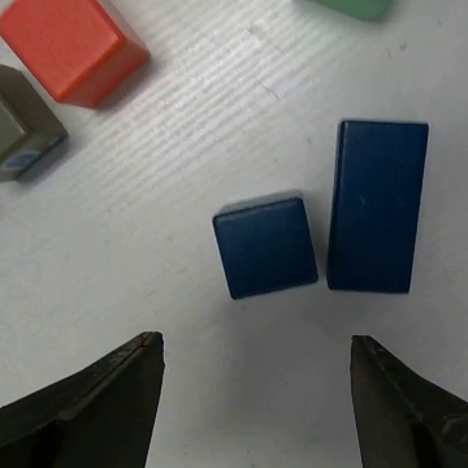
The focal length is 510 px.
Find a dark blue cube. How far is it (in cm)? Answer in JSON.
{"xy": [381, 156], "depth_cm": 17.2}
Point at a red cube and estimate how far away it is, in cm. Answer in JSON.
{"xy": [61, 26], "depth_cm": 15.1}
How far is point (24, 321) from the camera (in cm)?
20.8
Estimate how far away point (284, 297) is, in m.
0.201
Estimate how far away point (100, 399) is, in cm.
9.9
